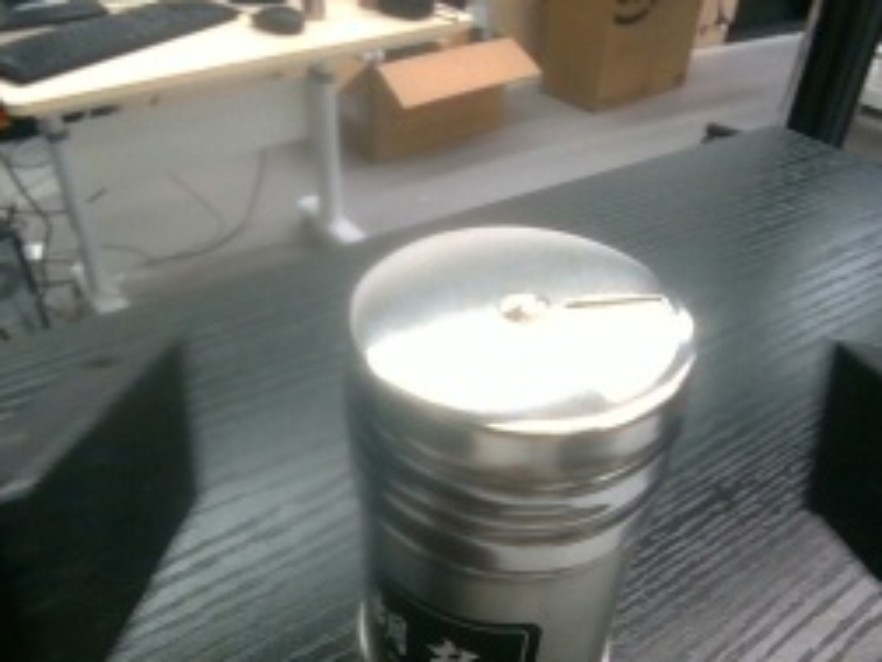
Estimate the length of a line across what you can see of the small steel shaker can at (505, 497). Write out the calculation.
Real span ≈ 3.3 cm
Edges: (362, 497), (649, 497)
Span in the image = 649 − 362 = 287 px
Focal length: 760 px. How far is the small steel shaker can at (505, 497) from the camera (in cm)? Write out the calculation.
Distance = focal length × real span ÷ span in the image = 760 × 3.3 ÷ 287 = 8.7 cm
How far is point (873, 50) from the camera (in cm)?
127.0
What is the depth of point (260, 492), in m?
0.170
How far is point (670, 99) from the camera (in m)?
2.743
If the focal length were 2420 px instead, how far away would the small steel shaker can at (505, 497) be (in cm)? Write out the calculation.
Distance = focal length × real span ÷ span in the image = 2420 × 3.3 ÷ 287 = 27.8 cm
